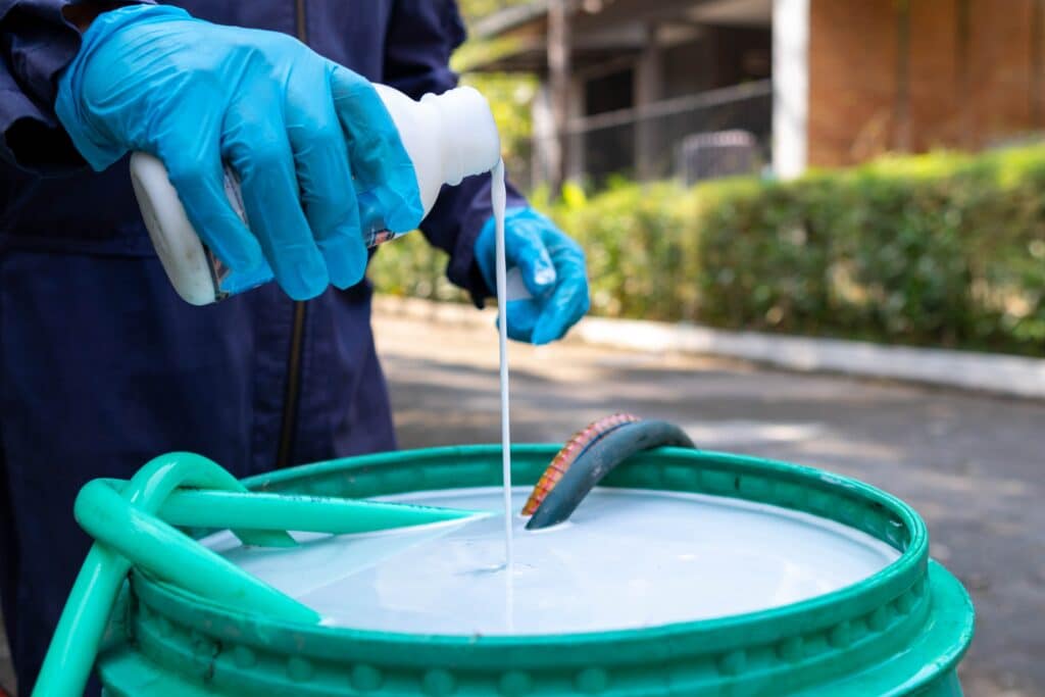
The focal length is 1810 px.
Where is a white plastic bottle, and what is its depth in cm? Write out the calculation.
Location: (423, 135)
Edge pixels: (153, 242), (494, 126)
Span in pixels = sqrt((494 - 153)^2 + (242 - 126)^2) = 360 px
Actual span ≈ 22.0 cm
Distance = focal length * actual span / span in pixels = 1810 * 22.0 / 360 = 110.6 cm
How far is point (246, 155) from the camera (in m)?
1.035
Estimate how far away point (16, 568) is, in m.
1.472
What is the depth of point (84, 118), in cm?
112.6
